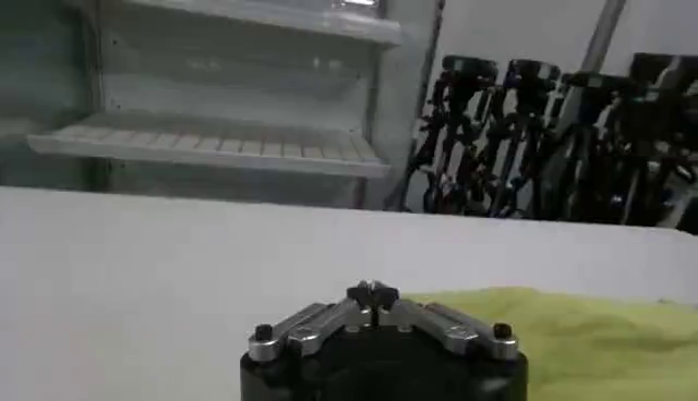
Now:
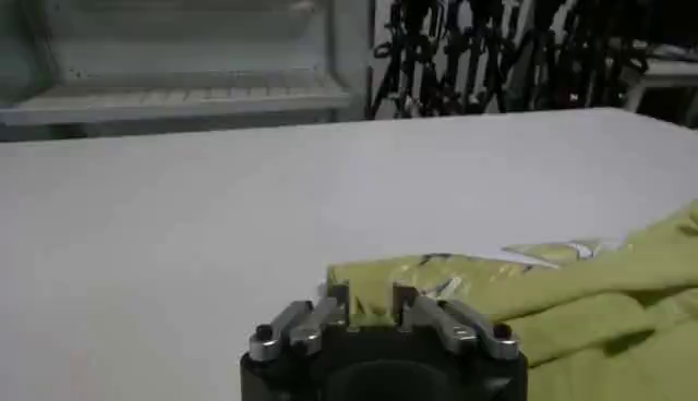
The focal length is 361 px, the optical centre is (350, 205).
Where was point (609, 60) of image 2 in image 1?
[652, 164]
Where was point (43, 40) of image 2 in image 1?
[93, 70]
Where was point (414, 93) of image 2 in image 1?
[450, 170]
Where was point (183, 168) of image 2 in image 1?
[204, 251]
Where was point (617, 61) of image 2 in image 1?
[664, 165]
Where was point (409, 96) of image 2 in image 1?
[445, 174]
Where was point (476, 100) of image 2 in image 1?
[510, 186]
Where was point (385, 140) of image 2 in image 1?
[432, 241]
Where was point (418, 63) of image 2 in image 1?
[458, 143]
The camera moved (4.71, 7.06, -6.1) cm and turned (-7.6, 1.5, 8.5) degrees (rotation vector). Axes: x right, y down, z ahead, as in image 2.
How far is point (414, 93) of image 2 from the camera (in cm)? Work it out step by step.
Match in image 1: (450, 170)
Lens distortion: small
With the camera's turn undone = (450, 170) rotated by (7.6, -1.5, -8.5) degrees = (432, 107)
Disparity in x = 432 − 414 = 18 px
Pixels from centre = 432 − 350 = 82 px
Depth = (focal length × move right − pixels from centre × move ahead) ÷ disparity = (361 × 4.71 − 82 × (-6.1)) ÷ 18 = (1700.31 − (-500.2)) ÷ 18 = 2200.51 ÷ 18 = 122.3 cm
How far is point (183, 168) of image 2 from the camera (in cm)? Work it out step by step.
Match in image 1: (204, 251)
Lens distortion: small
With the camera's turn undone = (204, 251) rotated by (7.6, -1.5, -8.5) degrees = (200, 225)
Disparity in y = 225 − 168 = 57 px
Pixels from centre = 225 − 205 = 20 px
Depth = (focal length × move down − pixels from centre × move ahead) ÷ disparity = (361 × 7.06 − 20 × (-6.1)) ÷ 57 = (2548.66 − (-122)) ÷ 57 = 2670.66 ÷ 57 = 46.9 cm
